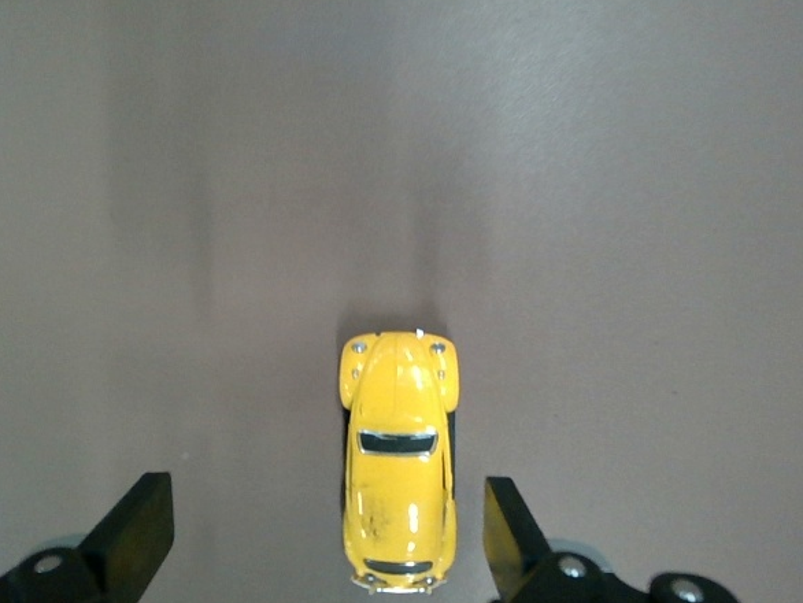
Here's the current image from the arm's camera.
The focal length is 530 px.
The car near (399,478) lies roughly 0.038 m from the fingertips.
